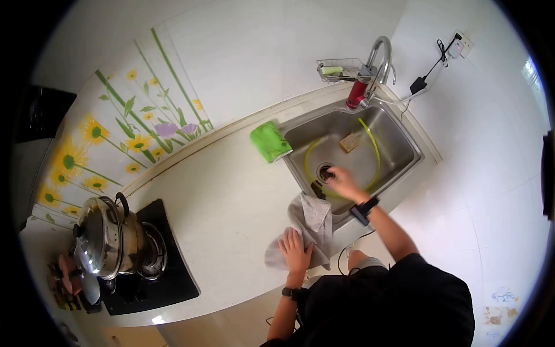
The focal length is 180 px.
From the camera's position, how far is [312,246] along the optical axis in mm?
518

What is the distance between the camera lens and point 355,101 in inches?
25.77

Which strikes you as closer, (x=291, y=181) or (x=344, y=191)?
(x=344, y=191)

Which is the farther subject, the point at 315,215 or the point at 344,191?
the point at 315,215

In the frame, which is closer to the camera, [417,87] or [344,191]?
[344,191]

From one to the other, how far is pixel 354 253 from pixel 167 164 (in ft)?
3.089

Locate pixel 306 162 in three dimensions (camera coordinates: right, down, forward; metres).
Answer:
(0.111, -0.065, 0.858)

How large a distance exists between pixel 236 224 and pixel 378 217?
43.1 cm

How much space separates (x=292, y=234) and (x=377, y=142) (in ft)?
2.280

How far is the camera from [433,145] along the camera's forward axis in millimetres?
634

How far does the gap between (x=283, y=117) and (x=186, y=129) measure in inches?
15.07

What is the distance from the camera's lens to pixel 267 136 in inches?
25.44

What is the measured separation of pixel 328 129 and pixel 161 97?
753 mm

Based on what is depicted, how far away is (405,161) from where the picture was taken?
777 mm

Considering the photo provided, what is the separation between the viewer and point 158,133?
0.470m

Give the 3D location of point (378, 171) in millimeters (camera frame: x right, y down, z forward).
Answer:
(492, -23, 834)

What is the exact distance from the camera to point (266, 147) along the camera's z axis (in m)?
0.631

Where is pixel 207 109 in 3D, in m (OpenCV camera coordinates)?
(-0.456, -0.399, 0.947)

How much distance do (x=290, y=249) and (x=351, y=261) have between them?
1.412ft

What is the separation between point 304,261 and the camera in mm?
467

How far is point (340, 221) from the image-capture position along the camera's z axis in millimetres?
563
